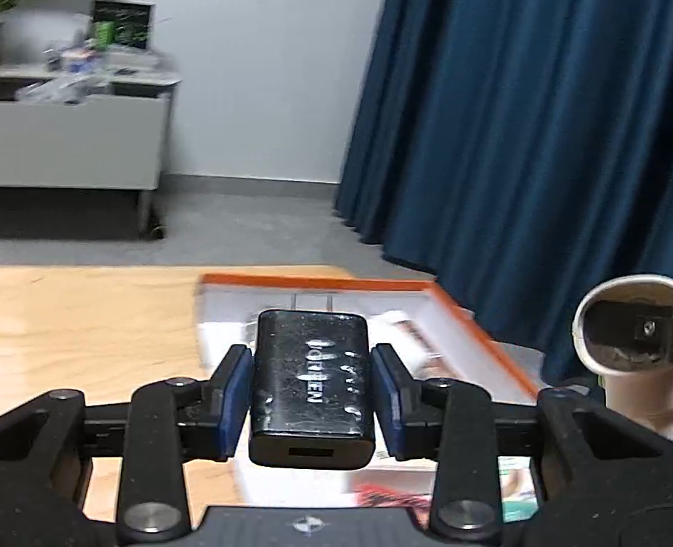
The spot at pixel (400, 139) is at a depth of 1655 millimeters.
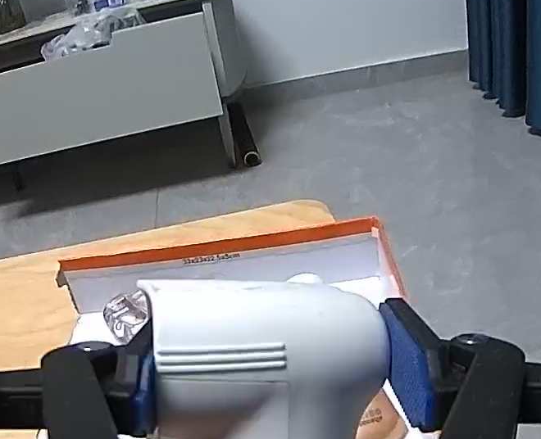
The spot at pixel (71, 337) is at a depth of 423 millimeters.
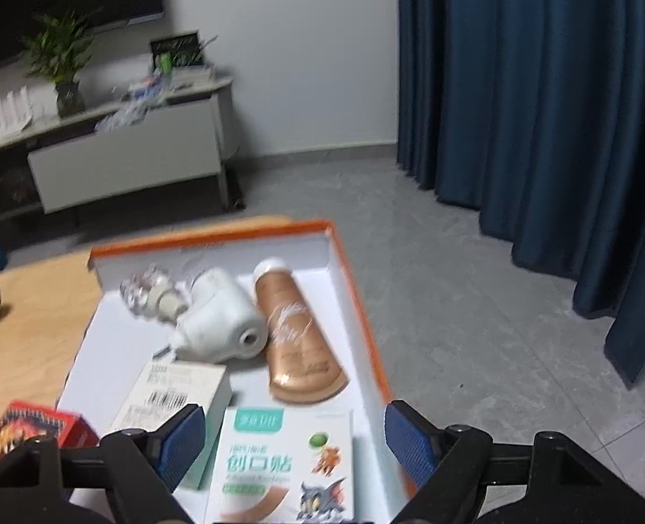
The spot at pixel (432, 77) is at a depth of 1332 millimeters.
